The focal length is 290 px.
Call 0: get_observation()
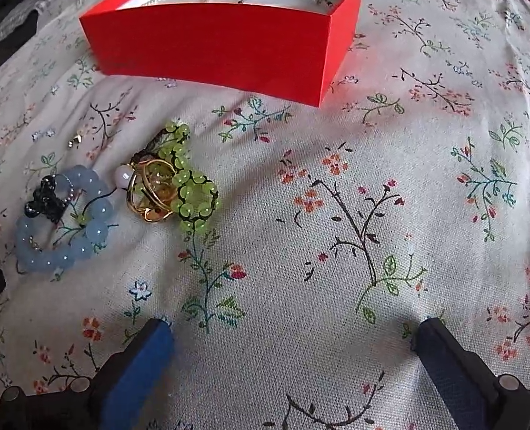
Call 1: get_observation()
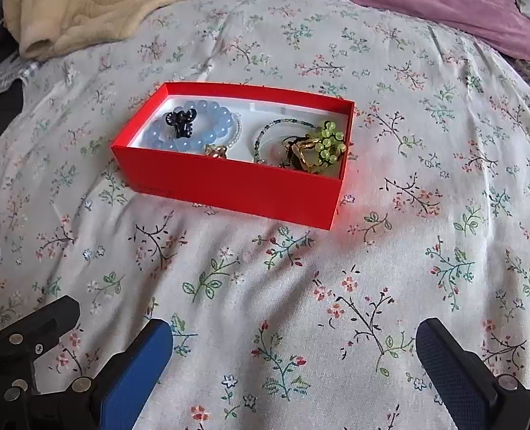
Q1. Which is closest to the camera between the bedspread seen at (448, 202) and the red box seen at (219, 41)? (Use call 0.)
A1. The bedspread is nearer the lens.

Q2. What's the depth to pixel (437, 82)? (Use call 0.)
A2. Around 162 millimeters.

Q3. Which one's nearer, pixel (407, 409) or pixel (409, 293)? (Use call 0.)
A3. Should be pixel (407, 409).

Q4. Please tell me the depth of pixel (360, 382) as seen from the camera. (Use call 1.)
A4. Looks like 152 millimeters.

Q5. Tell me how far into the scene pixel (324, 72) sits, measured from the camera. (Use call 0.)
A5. 135 millimeters.

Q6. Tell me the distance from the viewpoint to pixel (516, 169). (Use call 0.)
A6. Somewhere near 123 millimeters.

